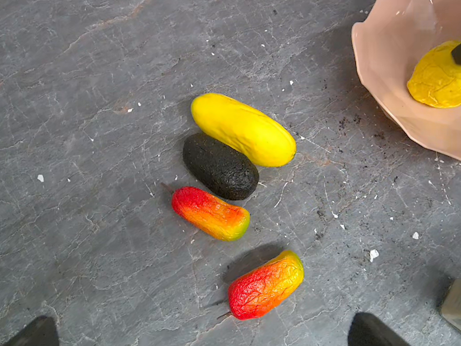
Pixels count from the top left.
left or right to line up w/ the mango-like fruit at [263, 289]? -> right
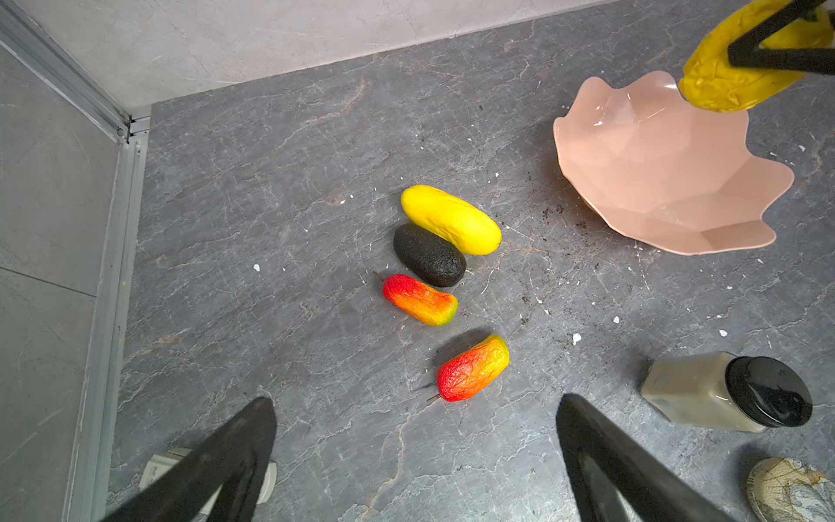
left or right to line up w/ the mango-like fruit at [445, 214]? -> right
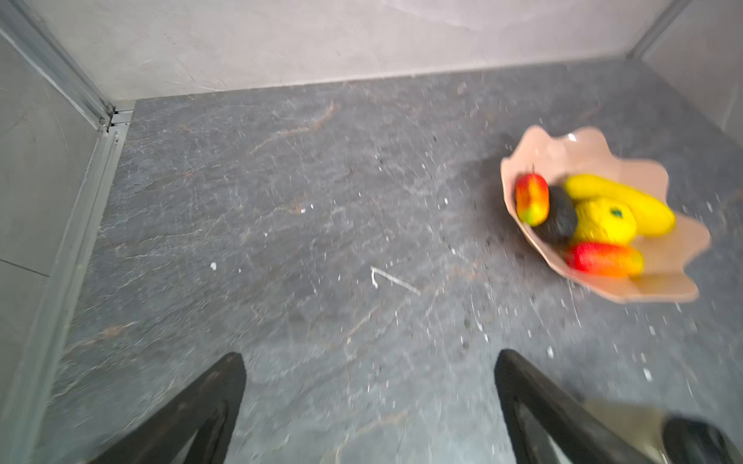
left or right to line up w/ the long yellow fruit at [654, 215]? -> right
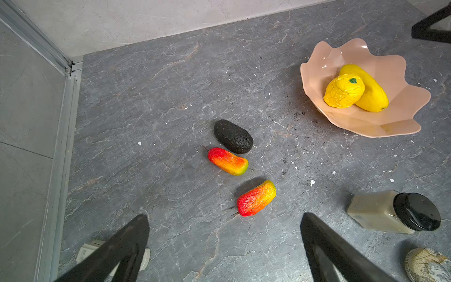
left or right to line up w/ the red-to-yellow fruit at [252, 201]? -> right
